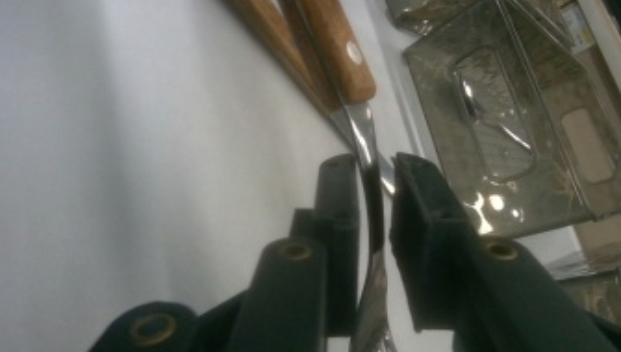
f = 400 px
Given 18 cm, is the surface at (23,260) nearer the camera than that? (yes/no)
yes

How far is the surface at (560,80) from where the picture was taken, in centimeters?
about 41.8 cm

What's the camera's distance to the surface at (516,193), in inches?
about 8.9 in

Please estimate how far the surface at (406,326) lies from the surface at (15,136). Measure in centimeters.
about 17.1 cm

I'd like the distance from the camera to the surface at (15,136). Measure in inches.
about 4.5 in

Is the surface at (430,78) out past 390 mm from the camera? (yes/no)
no

